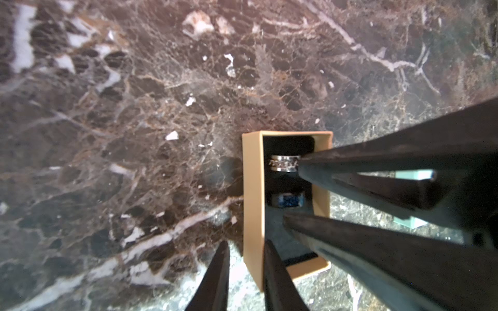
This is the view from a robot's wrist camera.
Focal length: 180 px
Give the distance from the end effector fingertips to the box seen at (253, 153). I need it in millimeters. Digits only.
49

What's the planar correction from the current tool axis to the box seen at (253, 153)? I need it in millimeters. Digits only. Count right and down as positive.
5, -44

